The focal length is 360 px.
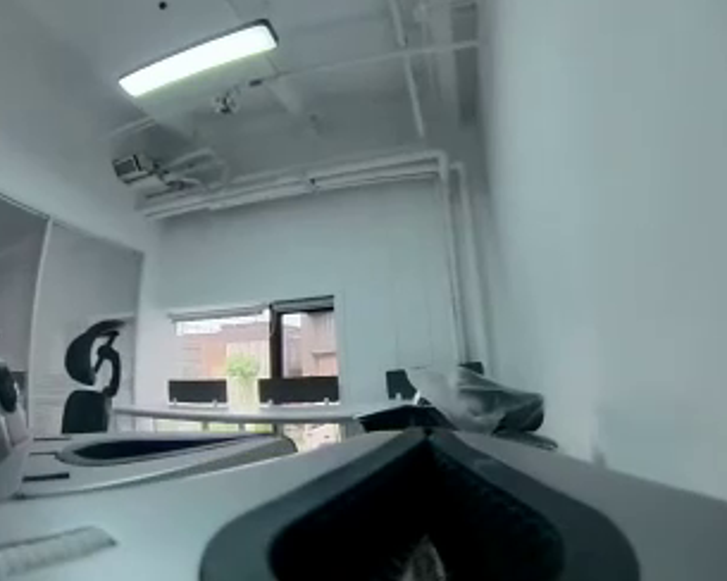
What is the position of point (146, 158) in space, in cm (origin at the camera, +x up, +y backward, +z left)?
(138.5, -366.4, 243.0)

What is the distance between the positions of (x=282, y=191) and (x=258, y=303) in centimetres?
117.7

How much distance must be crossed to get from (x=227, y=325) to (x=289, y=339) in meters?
0.775

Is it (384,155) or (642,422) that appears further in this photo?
(384,155)

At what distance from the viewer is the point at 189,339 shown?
13.604 feet

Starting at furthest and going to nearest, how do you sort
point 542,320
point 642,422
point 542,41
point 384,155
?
point 384,155 > point 542,320 > point 542,41 > point 642,422

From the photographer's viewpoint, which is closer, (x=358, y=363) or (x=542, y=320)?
(x=542, y=320)

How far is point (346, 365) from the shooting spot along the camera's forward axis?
11.115ft

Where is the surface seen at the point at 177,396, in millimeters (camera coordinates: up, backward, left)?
(-1148, -3800, 2023)

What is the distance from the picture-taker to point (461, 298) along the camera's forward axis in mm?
3151

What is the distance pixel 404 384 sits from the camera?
9.963 ft

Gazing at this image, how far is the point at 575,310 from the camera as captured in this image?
43.70 inches

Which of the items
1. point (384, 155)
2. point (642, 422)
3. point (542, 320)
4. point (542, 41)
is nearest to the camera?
point (642, 422)

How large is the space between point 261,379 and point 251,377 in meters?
0.197

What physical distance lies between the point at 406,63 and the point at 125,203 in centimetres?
342.5

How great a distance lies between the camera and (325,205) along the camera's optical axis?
3741 mm

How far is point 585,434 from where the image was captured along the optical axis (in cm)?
110.1

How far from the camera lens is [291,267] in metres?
3.769

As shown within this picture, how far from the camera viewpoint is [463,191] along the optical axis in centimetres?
328.6

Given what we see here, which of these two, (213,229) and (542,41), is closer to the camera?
(542,41)

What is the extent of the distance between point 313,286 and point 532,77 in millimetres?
2855

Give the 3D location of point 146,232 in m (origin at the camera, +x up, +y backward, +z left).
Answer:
(0.648, -4.122, 2.610)

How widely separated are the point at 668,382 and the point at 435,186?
3120 mm
